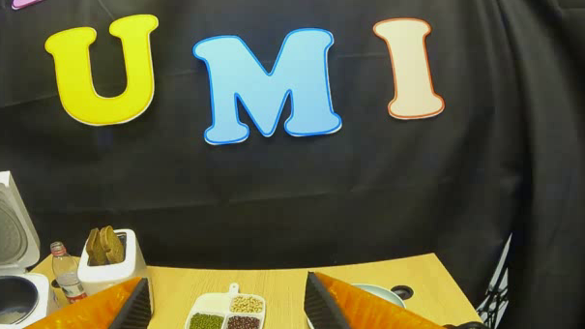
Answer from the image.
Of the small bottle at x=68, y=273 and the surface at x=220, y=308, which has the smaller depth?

small bottle at x=68, y=273

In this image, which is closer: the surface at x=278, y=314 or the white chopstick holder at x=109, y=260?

white chopstick holder at x=109, y=260

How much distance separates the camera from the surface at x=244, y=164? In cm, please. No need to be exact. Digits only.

76

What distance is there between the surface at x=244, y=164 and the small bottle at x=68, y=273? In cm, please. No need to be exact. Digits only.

50

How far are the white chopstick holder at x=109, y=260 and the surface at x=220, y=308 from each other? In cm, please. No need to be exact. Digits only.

25

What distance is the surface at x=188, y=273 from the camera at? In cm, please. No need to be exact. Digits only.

70

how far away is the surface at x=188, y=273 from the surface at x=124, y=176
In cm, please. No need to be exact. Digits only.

33

